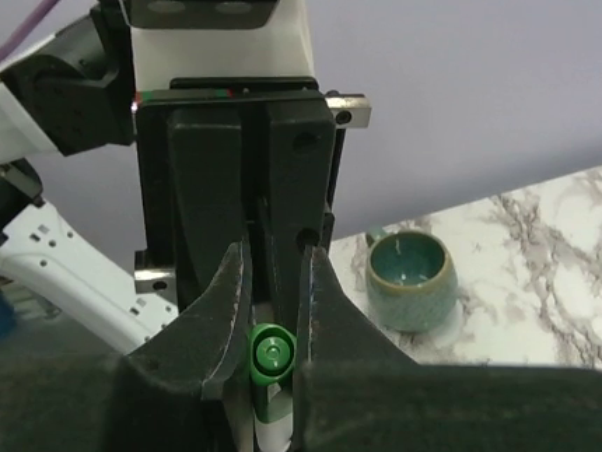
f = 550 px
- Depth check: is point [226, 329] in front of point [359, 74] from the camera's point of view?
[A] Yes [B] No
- [A]
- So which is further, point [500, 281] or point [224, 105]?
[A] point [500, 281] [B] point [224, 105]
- [A]
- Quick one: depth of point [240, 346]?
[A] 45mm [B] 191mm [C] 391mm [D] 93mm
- [D]
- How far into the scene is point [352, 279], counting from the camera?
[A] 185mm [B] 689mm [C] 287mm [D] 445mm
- [B]
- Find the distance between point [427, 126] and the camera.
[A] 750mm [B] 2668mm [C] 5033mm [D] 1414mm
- [A]
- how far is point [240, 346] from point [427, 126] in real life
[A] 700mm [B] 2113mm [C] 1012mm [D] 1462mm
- [A]
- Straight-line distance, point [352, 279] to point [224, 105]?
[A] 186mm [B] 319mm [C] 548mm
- [C]
